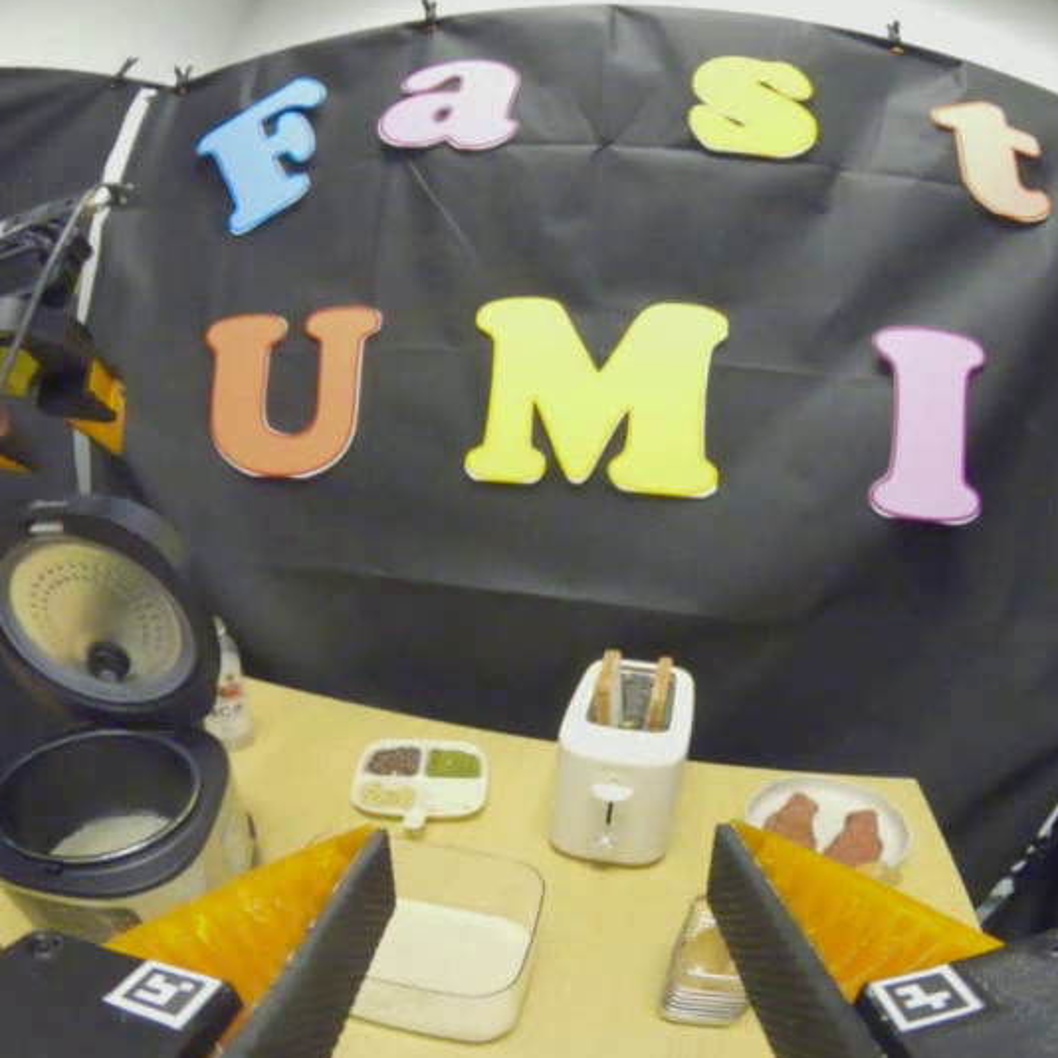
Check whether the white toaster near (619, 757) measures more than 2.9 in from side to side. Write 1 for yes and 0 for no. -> 1
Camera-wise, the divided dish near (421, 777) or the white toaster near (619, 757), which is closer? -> Closer: the white toaster
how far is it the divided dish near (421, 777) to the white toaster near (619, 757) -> Estimated: 28.7 cm.
